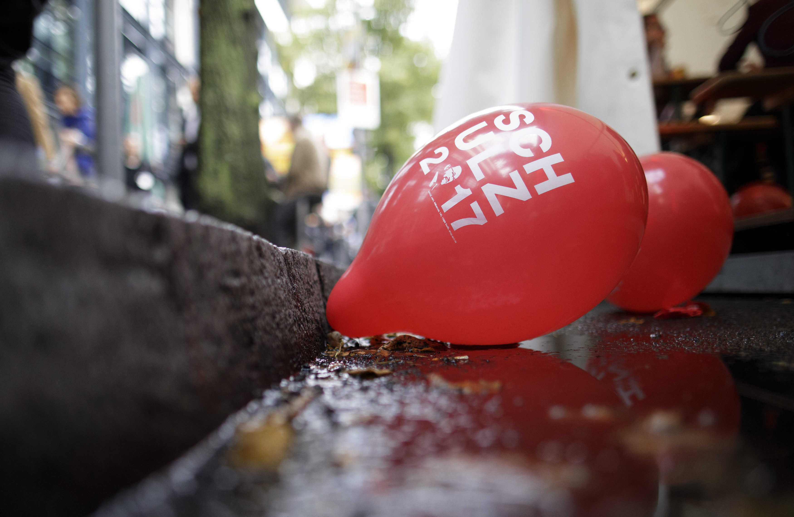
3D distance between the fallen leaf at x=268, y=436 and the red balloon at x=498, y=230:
24.3 cm
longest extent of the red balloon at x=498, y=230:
29.2 cm
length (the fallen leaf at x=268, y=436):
6.2 cm
